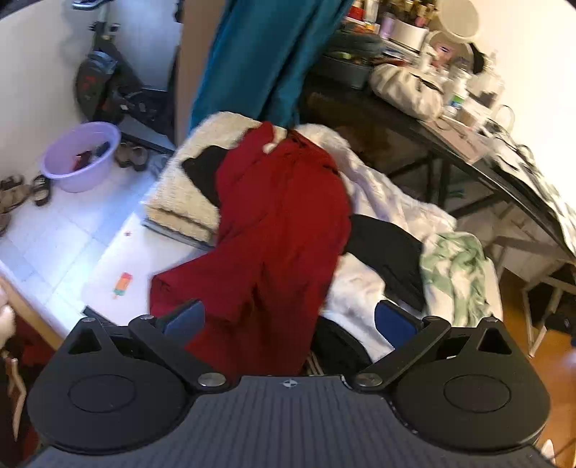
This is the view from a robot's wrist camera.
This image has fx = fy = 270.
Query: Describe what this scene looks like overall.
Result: A black two-jawed gripper reaches into a cluttered room where a pile of clothes and fabrics is spread out, with a dark red garment on top. A dark table crowded with assorted items stands on the right, and shoes and a round tub sit on the tiled floor on the left.
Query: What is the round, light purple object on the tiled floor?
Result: It is a plastic tub or basin.
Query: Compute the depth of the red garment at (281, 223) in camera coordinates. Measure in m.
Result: 0.43m
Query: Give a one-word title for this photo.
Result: Laundry
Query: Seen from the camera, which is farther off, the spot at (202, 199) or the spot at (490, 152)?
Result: the spot at (490, 152)
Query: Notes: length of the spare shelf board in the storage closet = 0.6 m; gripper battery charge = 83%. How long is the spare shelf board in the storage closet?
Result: 0.6 m
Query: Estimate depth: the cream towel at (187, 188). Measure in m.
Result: 0.43m
